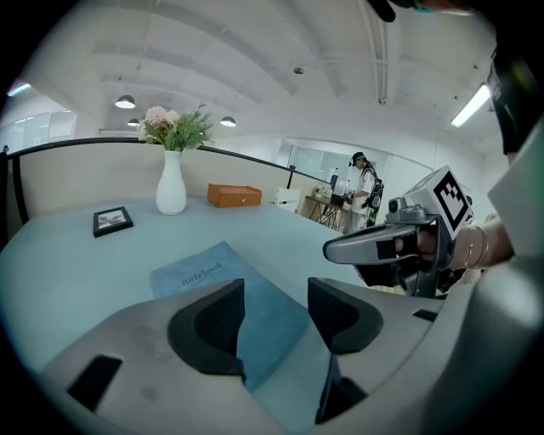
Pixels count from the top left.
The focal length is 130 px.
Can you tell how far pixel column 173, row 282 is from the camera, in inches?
Maybe 6.0 inches.
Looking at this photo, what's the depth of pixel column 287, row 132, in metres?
It's roughly 3.582 metres from the lens.
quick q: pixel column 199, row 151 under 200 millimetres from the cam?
No.
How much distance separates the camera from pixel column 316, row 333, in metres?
I'd say 0.141 metres.
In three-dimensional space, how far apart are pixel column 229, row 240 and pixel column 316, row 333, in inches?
It comes to 10.8 inches.
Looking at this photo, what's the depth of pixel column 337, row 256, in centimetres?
13.7 centimetres or so.
